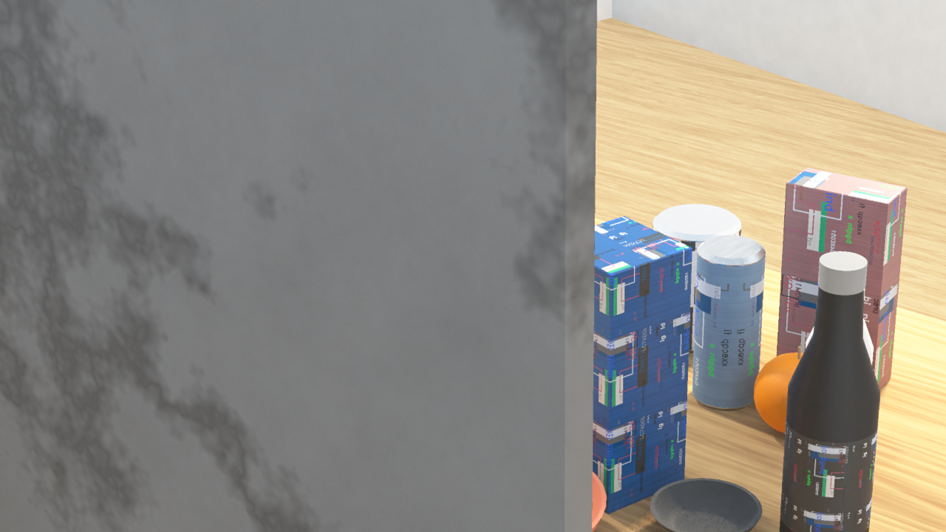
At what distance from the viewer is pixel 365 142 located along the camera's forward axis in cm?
79.0

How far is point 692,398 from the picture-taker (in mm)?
1478

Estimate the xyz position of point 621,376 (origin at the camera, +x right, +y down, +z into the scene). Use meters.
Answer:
(0.105, 0.078, 1.281)

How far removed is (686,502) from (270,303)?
538 millimetres

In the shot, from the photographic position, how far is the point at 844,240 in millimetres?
1435

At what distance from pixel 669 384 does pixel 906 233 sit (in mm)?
2471

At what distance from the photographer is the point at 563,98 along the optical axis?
0.709 m

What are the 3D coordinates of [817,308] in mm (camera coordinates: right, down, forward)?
(222, 27, 1175)

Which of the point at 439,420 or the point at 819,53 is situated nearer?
the point at 439,420

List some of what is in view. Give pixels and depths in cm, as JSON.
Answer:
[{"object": "can", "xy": [728, 321], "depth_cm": 142.1}, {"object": "bottle", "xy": [832, 411], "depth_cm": 117.3}]

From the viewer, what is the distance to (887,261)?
4.696ft

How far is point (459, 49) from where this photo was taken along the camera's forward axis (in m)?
0.736

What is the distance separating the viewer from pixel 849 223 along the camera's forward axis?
1.427 meters

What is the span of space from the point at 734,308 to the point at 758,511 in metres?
0.191

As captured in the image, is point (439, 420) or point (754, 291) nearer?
point (439, 420)

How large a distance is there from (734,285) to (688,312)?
0.119m

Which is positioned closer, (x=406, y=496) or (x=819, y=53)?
(x=406, y=496)

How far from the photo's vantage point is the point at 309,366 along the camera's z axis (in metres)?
0.867
